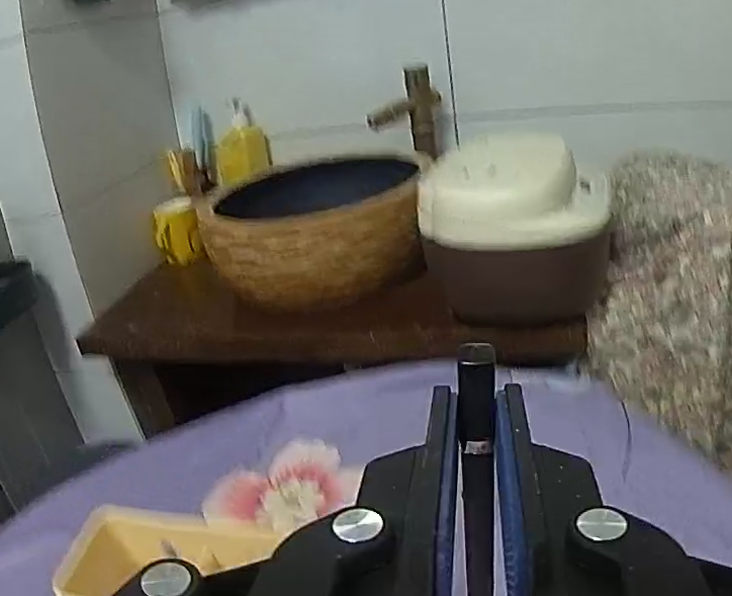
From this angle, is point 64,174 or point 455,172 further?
point 64,174

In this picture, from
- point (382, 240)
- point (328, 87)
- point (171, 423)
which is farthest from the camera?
point (328, 87)

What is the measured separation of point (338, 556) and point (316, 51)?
1.159m

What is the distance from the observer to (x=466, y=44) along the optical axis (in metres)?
1.046

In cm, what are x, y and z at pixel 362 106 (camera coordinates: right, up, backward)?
(-1.3, 36.1, -114.5)

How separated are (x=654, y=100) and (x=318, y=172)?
63.1cm

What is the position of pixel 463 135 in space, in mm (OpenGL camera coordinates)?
(179, 304, -1124)

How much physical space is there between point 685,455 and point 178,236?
3.173 feet

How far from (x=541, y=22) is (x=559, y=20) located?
0.033 m

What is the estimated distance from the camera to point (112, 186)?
3.485ft

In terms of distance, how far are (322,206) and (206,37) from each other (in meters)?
0.442

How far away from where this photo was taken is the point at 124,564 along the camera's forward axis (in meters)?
0.333

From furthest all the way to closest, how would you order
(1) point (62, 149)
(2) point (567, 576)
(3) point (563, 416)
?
(1) point (62, 149) > (3) point (563, 416) > (2) point (567, 576)

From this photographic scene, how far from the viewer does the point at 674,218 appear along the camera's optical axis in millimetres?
723

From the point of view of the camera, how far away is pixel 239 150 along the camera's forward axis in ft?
3.823

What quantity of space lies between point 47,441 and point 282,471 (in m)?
0.751

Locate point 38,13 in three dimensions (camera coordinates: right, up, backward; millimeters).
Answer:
(-553, 435, -833)

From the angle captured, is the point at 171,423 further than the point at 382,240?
Yes

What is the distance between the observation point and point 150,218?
1.171 m

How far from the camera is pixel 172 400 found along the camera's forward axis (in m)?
1.014

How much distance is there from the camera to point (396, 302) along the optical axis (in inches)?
34.21

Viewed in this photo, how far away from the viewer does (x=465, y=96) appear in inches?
42.90

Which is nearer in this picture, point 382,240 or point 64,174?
point 382,240
